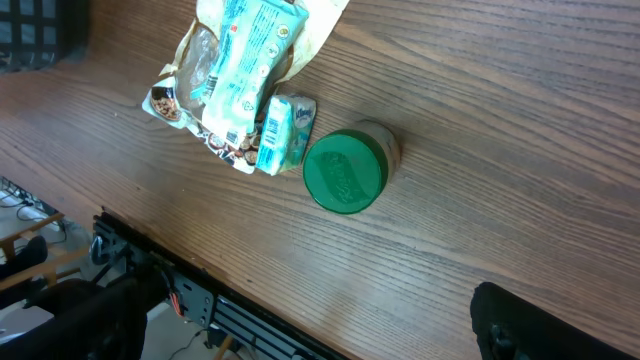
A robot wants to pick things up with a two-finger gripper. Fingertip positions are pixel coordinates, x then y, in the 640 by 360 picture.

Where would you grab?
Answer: [[321, 126], [383, 205]]

